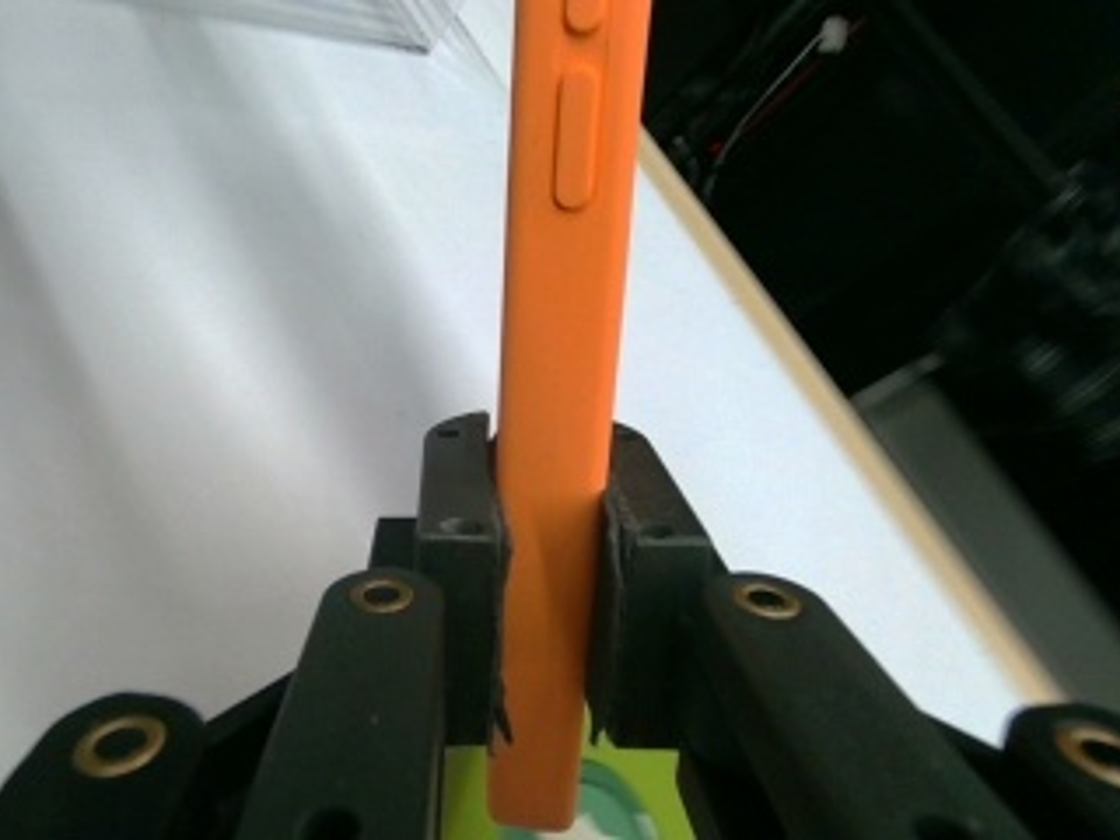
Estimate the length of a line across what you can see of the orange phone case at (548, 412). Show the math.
Real size ≈ 1.1 cm
Edges: (501, 410), (613, 415)
Size in the image = √((613 − 501)² + (415 − 410)²) = 112 px
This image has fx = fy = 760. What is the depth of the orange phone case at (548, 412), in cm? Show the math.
Depth = focal length × real size / size in the image = 760 × 1.1 / 112 = 7.5 cm
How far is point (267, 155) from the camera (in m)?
0.236
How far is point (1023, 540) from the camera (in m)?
1.375
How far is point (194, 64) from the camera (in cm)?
23.8
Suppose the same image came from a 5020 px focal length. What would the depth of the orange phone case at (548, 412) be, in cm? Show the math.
Depth = focal length × real size / size in the image = 5020 × 1.1 / 112 = 49.3 cm
